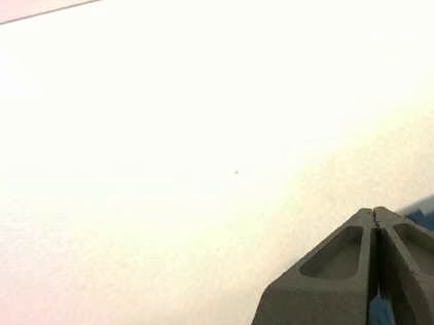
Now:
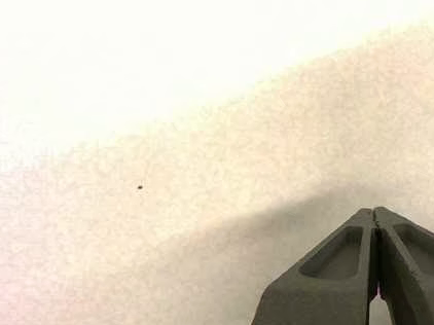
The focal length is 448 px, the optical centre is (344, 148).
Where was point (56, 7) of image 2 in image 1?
[196, 89]
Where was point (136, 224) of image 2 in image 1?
[231, 189]
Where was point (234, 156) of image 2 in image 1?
[281, 156]
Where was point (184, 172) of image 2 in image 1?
[256, 163]
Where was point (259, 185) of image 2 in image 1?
[294, 169]
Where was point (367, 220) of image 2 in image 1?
on the gripper
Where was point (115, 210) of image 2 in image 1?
[221, 182]
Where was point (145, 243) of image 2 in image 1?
[235, 198]
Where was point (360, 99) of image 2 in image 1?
[344, 129]
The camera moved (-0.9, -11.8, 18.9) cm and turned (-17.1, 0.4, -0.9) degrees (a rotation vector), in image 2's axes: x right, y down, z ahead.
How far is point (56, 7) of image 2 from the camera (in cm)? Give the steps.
Match in image 1: (196, 89)
Lens distortion: small
Without the rotation = (196, 89) rotated by (17.1, -0.4, 0.9) degrees = (181, -60)
Shift in x = 181 - 56 = 125 px
Pixels from centre = 181 - 344 = -163 px
Depth = (focal length * move right - pixels from centre * move ahead) / shift = (448 * (-0.9) - (-163) * 18.9) / 125 = (-403.2 - (-3080.7)) / 125 = 2677.5 / 125 = 21.4 cm
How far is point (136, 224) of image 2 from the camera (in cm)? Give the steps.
Match in image 1: (231, 189)
Lens distortion: small
Without the rotation = (231, 189) rotated by (17.1, -0.4, 0.9) degrees = (226, 52)
Shift in y = 52 - 224 = -172 px
Pixels from centre = 52 - 148 = -96 px
Depth = (focal length * move down - pixels from centre * move ahead) / shift = (448 * (-11.8) - (-96) * 18.9) / (-172) = (-5286.4 - (-1814.4)) / (-172) = -3472 / (-172) = 20.2 cm
